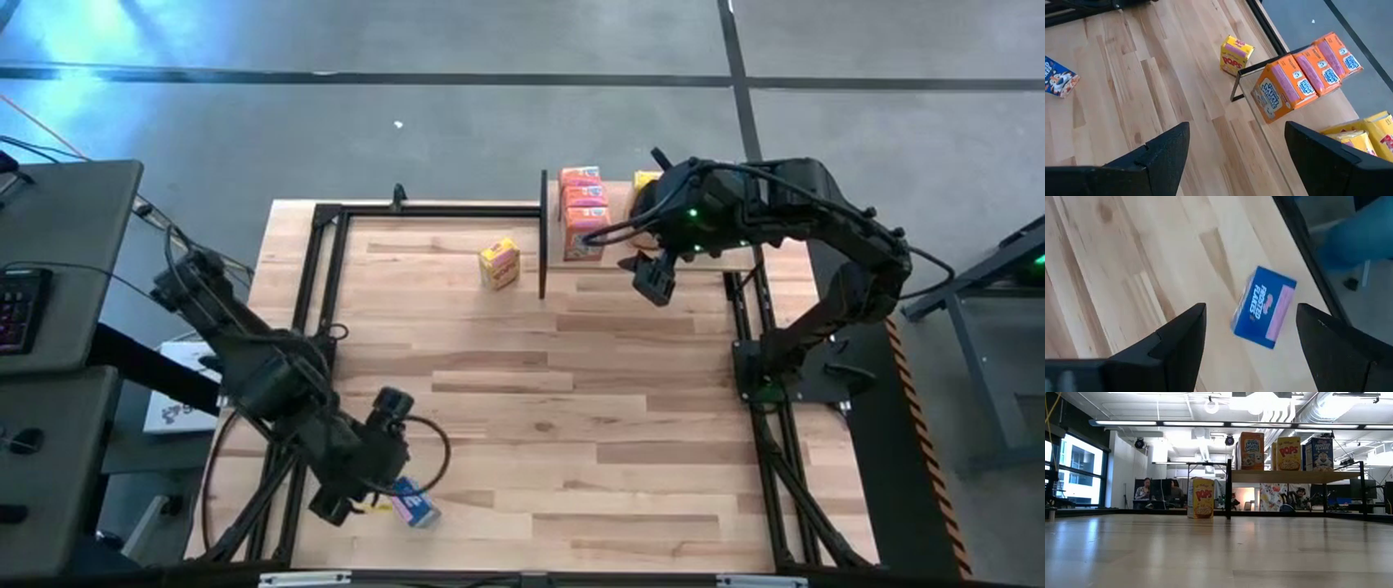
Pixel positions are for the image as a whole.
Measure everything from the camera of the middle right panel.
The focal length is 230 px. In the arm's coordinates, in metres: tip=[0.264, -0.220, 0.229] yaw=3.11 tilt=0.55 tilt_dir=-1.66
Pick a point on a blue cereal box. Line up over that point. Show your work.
Blue cereal box: pixel (1264, 306)
Spot straight below the gripper: (1240, 317)
Error right in the picture: about 0.025 m
Error up in the picture: about 0.011 m
Picture right, in the arm's axes = (cos(yaw), sin(yaw)) = (cos(3.11), sin(3.11)) = (-1.000, 0.032)
Picture up, in the arm's axes = (-sin(yaw), cos(yaw)) = (-0.032, -1.000)
Move = error right * picture right + error up * picture up = 0.025 * (-1.000, 0.032) + 0.011 * (-0.032, -1.000) = (-0.025, -0.010) m
Target = tip + move = (0.264, -0.220) + (-0.025, -0.010) = (0.239, -0.230) m
Distance to move = sqrt((-0.025)^2 + (-0.010)^2) = 0.027 m
Lined up before the move (within 0.02 m)? 0.027 >= 0.02, so no
